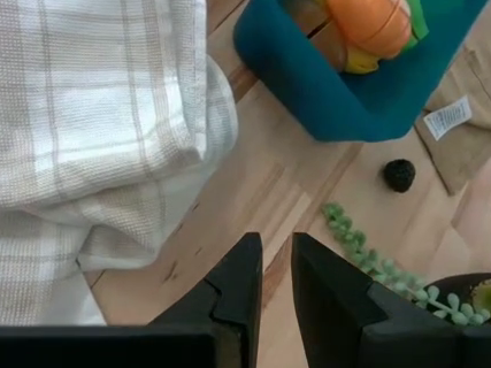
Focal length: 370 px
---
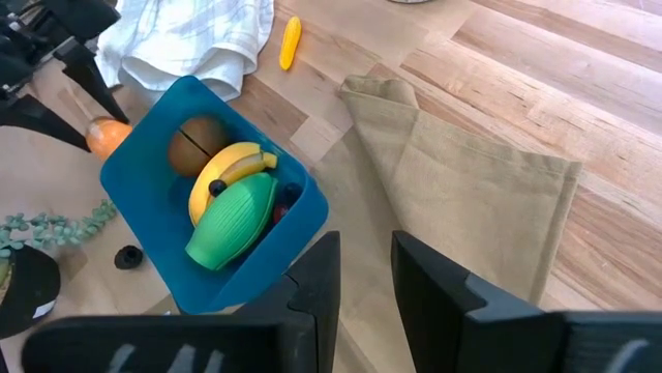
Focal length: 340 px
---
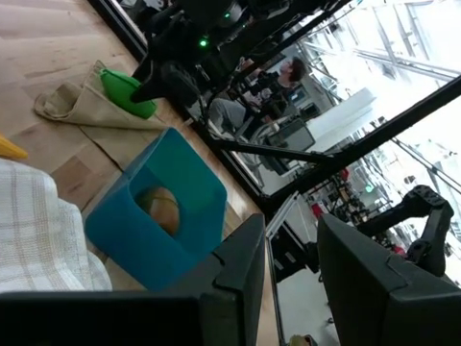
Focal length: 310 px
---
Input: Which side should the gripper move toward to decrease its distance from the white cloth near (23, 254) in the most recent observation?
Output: Left
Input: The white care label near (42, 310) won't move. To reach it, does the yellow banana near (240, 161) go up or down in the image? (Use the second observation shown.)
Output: Down
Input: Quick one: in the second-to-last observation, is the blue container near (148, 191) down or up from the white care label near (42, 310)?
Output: Up
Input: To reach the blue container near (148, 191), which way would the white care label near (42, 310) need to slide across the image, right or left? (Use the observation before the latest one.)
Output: Right
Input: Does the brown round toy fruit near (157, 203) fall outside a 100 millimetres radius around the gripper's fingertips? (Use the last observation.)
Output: Yes
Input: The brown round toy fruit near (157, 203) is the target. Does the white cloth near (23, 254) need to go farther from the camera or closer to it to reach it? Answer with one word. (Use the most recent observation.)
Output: Farther
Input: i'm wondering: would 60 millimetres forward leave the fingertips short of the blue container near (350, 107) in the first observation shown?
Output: Yes
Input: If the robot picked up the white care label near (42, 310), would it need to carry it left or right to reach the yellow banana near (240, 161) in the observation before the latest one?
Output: Right
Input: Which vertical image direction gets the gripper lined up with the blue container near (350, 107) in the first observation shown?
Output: Up
